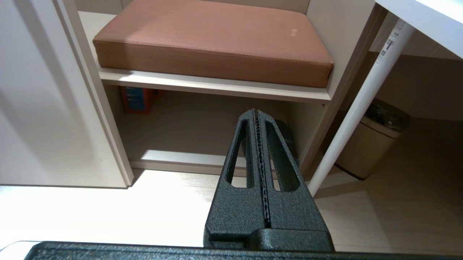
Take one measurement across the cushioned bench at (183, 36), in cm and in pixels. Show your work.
Physical size: about 65.2 cm
Edges: (101, 29), (326, 50)
Size in pixels = sqrt((326 - 101)^2 + (50 - 29)^2) = 226 px
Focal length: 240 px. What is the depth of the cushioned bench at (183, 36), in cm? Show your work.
Distance from the camera = focal length * physical size / size in pixels = 240 * 65.2 / 226 = 69.2 cm
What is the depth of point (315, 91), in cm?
69.3
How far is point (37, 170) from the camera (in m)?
0.784
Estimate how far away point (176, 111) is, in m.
1.108
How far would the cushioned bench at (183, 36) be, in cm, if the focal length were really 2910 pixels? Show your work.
Distance from the camera = focal length * physical size / size in pixels = 2910 * 65.2 / 226 = 839.5 cm
